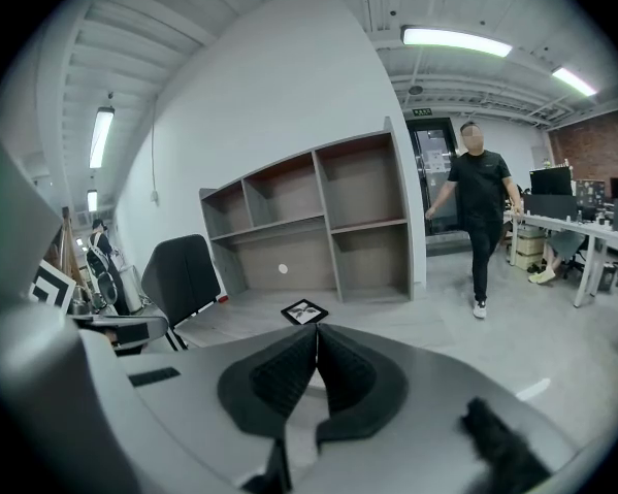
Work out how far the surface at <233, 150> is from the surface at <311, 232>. 615 millimetres
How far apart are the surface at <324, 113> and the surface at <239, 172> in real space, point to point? 493 millimetres
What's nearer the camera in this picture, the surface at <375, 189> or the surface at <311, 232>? the surface at <375, 189>
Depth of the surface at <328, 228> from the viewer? 503 millimetres
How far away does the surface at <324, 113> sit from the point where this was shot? 524 millimetres
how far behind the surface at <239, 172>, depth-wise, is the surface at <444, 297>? 569 millimetres
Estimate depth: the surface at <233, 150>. 712 millimetres
